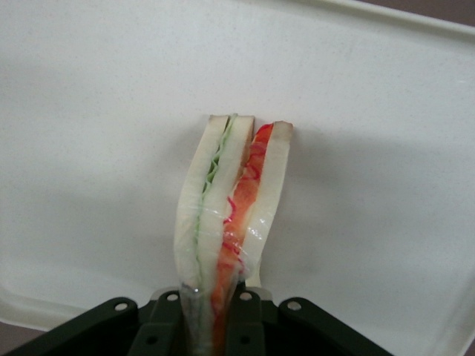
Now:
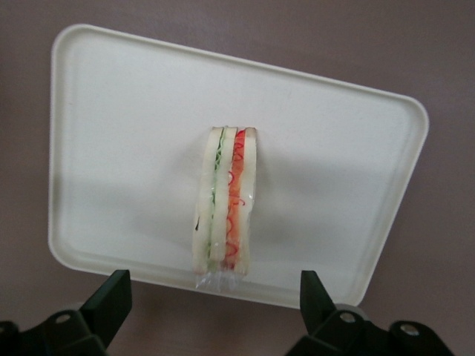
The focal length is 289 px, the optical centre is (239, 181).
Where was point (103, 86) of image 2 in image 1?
[23, 39]
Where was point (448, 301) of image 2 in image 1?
out of view
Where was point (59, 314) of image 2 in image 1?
on the gripper
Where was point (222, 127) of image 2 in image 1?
[227, 116]
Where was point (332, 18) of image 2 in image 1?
out of view
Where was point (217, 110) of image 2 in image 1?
[220, 81]
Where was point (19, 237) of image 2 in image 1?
out of view
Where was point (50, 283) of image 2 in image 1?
out of view
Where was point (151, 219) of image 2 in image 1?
[118, 254]
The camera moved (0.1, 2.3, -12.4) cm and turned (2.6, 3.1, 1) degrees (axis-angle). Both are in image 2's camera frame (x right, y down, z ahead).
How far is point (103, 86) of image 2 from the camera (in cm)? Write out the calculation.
In image 1: (23, 39)
Lens distortion: small
With the camera's turn undone = (23, 39) rotated by (-2.6, -3.1, -1) degrees = (0, 53)
Parallax in x = 0 - 103 = -103 px
Pixels from centre = 0 - 239 = -239 px
Depth = (focal length * move right - pixels from centre * move ahead) / parallax = (289 * 0.1 - (-239) * (-12.4)) / (-103) = (28.9 - 2963.6) / (-103) = -2934.7 / (-103) = 28.5 cm
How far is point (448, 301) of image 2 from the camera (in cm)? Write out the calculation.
In image 1: out of view, so can't triangulate
Depth: about 35.7 cm
